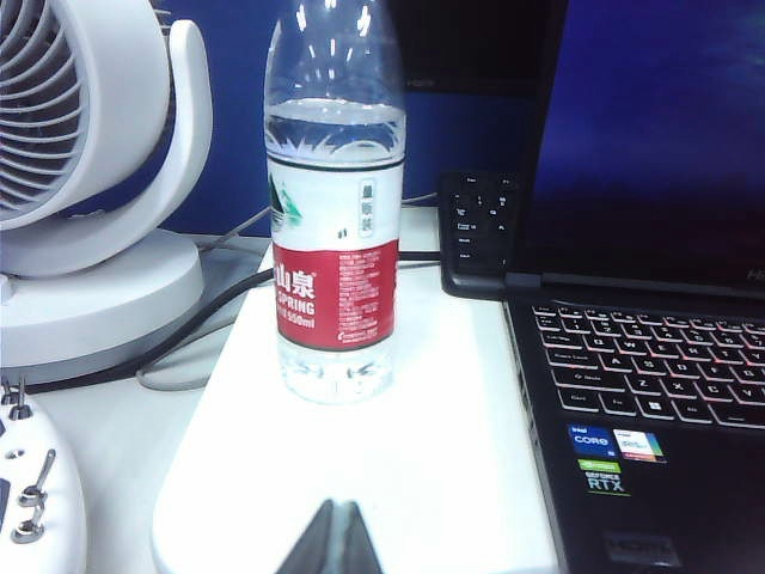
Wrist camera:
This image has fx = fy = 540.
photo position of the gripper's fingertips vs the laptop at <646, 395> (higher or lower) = lower
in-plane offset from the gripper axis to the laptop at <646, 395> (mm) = right: 137, down: 103
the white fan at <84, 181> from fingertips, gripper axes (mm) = left: 179, down: 24, forward: 253
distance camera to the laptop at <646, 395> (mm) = 278
